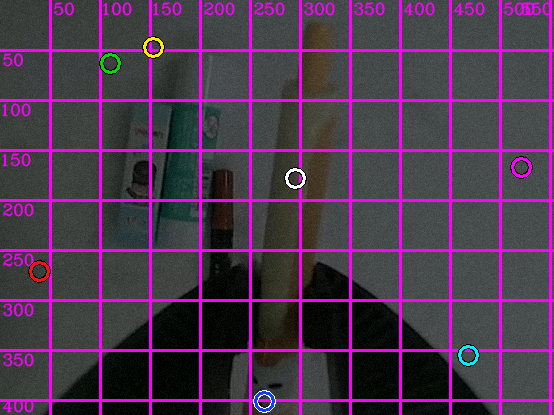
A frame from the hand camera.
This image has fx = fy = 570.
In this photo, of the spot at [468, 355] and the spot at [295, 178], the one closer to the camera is the spot at [295, 178].
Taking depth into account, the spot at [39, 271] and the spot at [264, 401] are 15.1 centimetres apart.
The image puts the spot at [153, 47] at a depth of 24.8 centimetres.
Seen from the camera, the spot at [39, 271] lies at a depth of 25.2 centimetres.
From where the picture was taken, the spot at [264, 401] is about 14.0 centimetres away.
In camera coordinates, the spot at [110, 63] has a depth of 24.7 centimetres.
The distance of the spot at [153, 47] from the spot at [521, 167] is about 18.2 centimetres.
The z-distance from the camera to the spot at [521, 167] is 27.4 centimetres.
